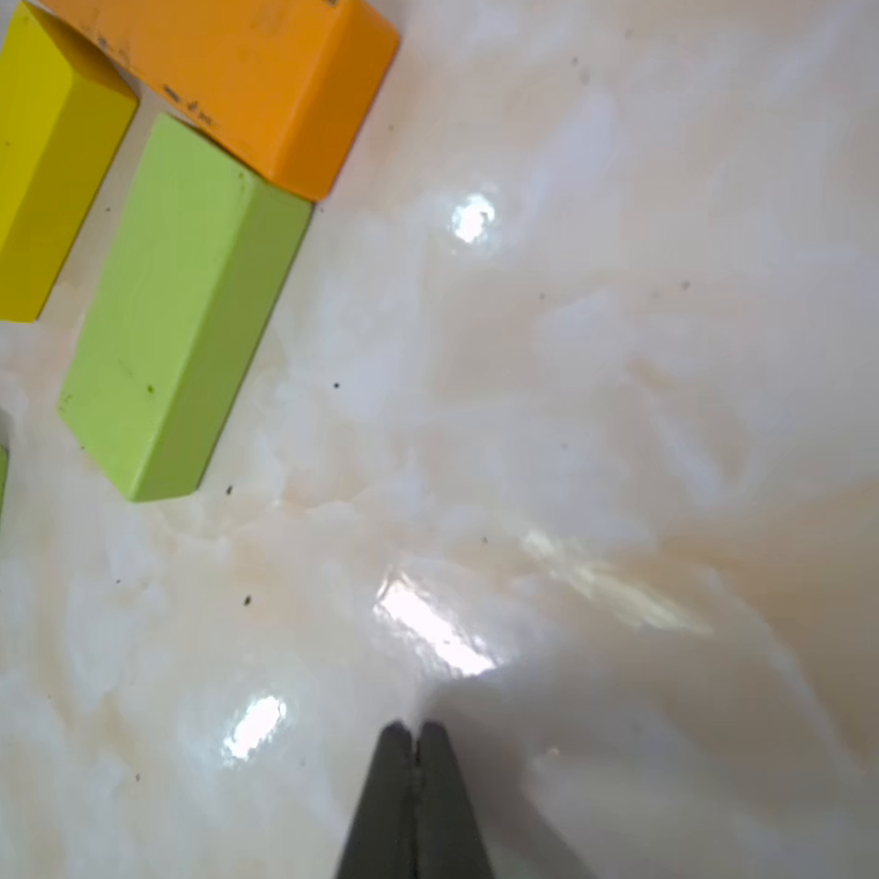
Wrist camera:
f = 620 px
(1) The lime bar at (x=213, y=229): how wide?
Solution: Approximately 3.2 cm
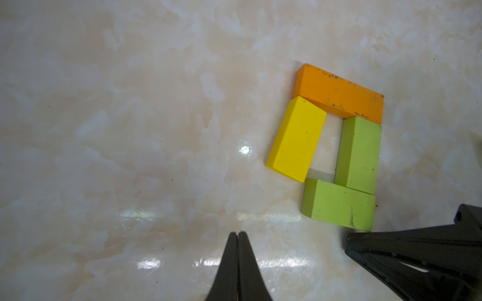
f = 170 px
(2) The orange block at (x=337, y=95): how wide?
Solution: Approximately 3.0 cm
